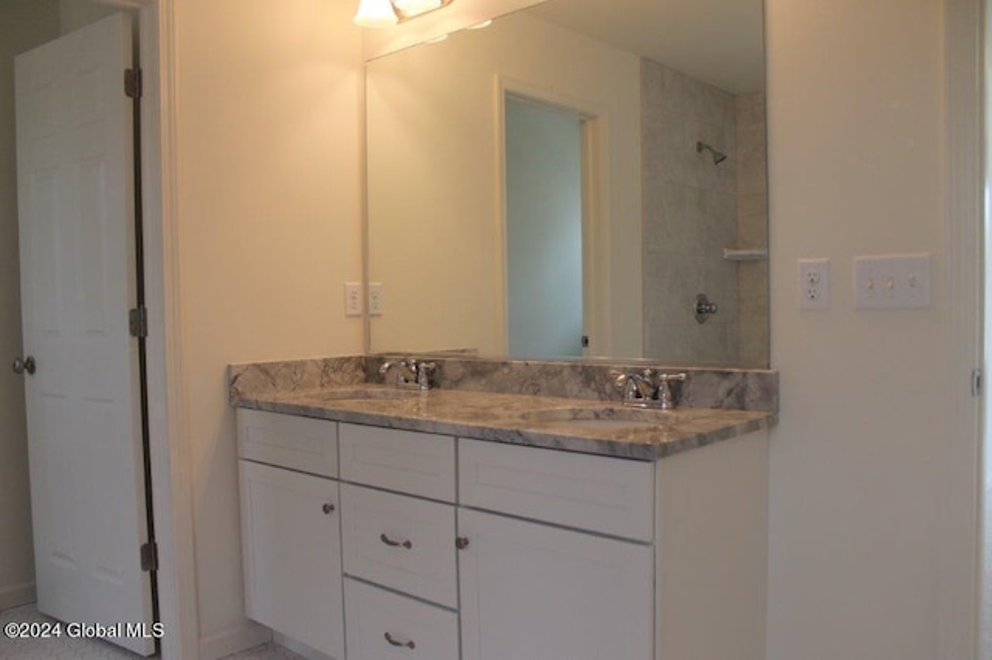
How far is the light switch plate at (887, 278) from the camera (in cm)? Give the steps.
Edges: (854, 281), (930, 281)
Actual span ≈ 16.0 cm
Span in pixels = 930 - 854 = 76 px
Focal length ≈ 770 px
Distance = focal length × actual span / span in pixels = 770 × 16.0 / 76 = 162.1 cm
